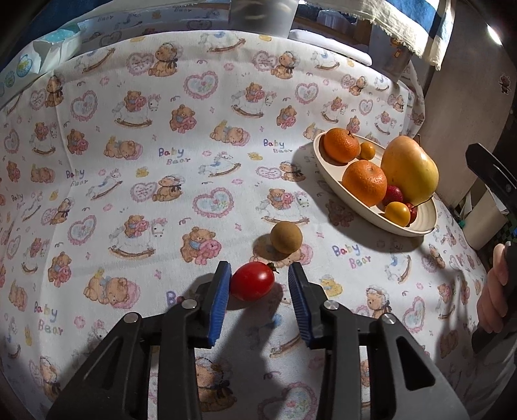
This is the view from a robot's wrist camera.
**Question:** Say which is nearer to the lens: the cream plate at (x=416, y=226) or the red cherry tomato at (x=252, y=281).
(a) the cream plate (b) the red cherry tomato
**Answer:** b

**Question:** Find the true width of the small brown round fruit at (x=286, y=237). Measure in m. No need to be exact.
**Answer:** 0.02 m

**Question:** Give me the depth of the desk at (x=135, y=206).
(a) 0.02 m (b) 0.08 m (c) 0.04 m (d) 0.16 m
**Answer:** d

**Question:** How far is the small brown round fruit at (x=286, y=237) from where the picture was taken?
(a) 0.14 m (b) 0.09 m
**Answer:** a

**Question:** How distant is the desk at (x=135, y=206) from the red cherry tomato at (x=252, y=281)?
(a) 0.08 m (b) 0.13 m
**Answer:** b

